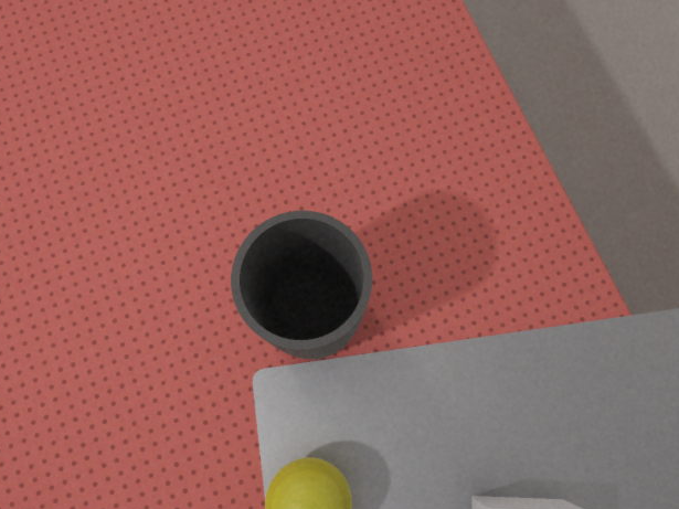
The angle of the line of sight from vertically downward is 14°.
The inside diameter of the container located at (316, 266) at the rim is 6.6 centimetres.
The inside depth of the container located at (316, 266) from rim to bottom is 12.4 centimetres.
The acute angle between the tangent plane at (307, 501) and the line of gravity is 78°.
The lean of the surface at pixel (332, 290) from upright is 90°.
